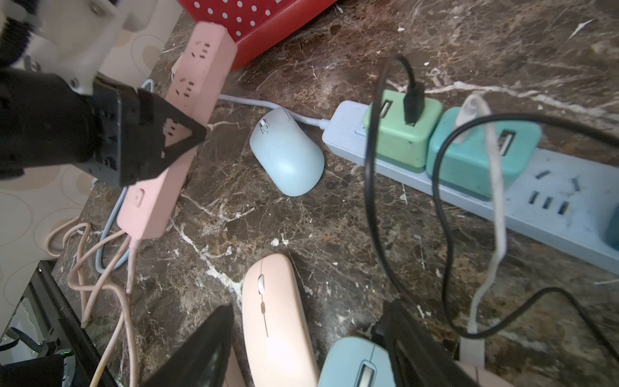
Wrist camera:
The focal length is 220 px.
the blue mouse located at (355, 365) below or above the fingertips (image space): below
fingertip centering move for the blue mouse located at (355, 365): 0.03 meters to the right, 0.07 meters down
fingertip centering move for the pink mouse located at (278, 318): 0.03 meters to the left, 0.08 meters down
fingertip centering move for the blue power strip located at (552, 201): 0.14 meters to the right, 0.03 meters up
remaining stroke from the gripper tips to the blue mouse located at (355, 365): 0.02 meters
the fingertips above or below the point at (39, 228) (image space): below
